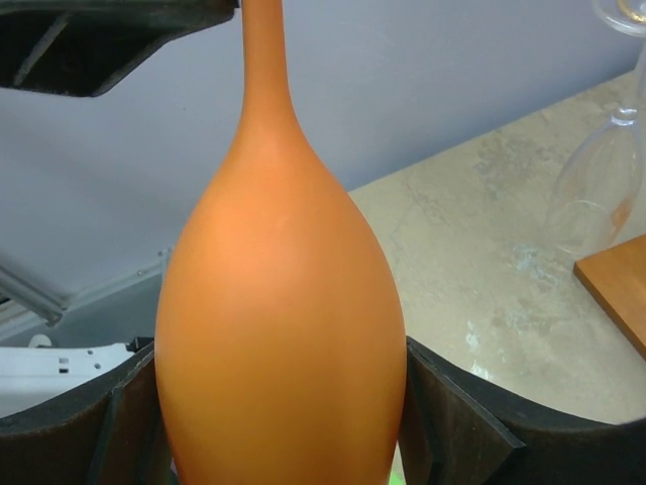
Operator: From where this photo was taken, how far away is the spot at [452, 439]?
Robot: Approximately 8.4 cm.
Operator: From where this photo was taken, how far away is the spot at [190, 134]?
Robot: Approximately 57.8 cm.
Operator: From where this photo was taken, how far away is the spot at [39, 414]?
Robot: Approximately 7.2 cm.
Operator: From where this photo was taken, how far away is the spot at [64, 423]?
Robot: Approximately 6.4 cm.
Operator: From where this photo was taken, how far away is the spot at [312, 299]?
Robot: Approximately 9.0 cm.
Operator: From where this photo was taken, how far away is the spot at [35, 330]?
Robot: Approximately 72.2 cm.
